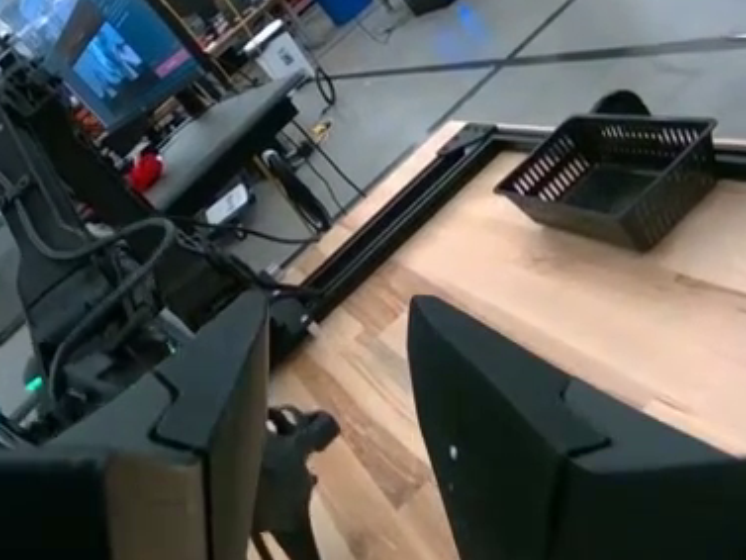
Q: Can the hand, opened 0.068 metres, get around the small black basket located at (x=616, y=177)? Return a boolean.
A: False
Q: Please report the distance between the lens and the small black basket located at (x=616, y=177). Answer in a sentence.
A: The distance between the lens and the small black basket located at (x=616, y=177) is 58.6 centimetres.
